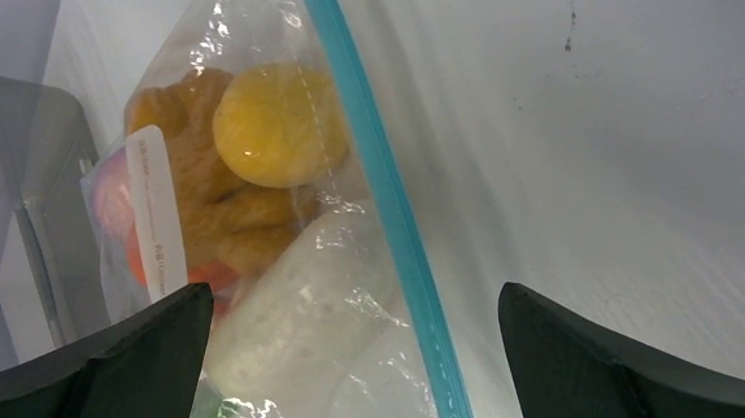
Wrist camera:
With pixel rows counted downward from the top edge, which has the smaller row number, the white radish or the yellow ball? -> the yellow ball
Discarding the one that sits lower in the picture, which of the yellow ball or the white radish is kept? -> the yellow ball
